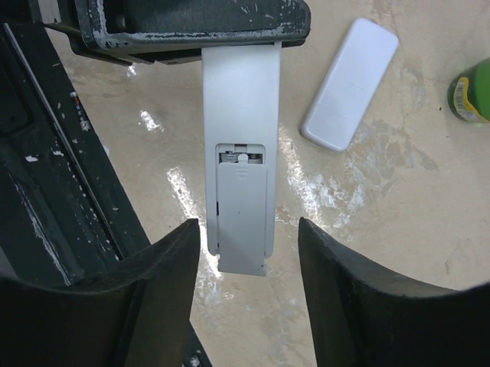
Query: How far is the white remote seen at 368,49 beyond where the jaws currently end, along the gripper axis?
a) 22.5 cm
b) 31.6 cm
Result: a
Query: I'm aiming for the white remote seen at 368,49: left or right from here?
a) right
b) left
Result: a
